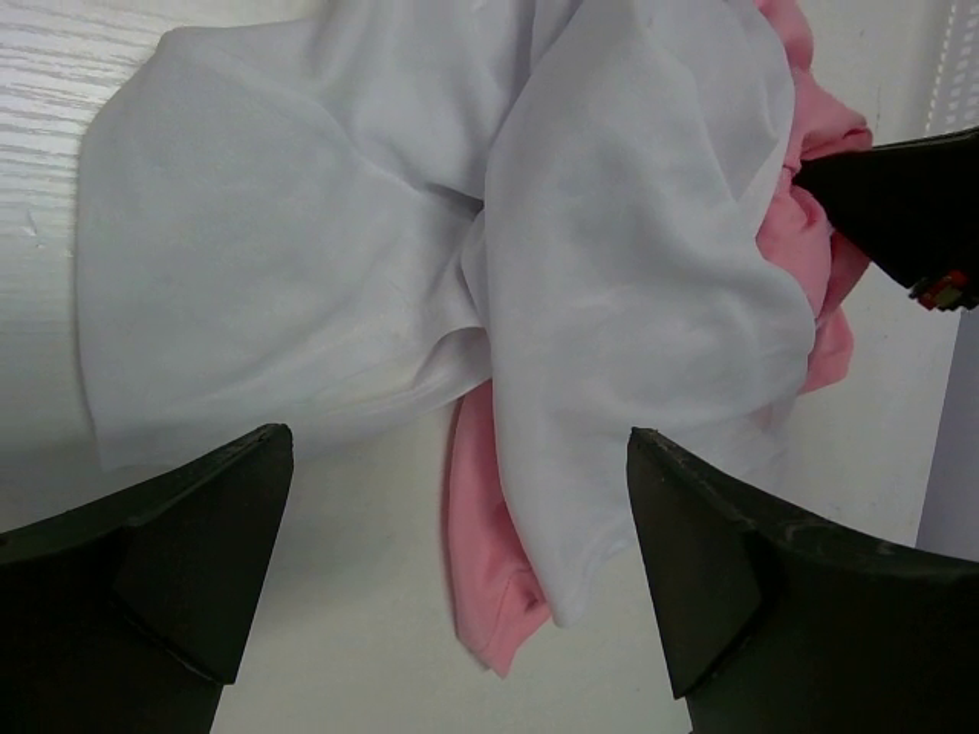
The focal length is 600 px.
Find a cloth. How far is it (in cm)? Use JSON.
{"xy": [352, 199], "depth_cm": 22.5}
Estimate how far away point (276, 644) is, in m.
0.240
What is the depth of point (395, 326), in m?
0.245
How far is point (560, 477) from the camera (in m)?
0.277
